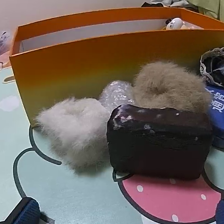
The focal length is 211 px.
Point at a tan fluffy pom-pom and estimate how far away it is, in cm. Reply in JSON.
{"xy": [172, 88], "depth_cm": 13.4}
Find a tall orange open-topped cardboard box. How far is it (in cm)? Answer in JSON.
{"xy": [121, 54], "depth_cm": 15.4}
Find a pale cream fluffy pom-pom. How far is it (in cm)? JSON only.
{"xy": [73, 129], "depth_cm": 12.9}
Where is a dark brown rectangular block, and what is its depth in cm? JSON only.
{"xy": [158, 146], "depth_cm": 11.6}
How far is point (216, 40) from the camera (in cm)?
18.2
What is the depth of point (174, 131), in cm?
10.9
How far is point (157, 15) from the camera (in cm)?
27.0
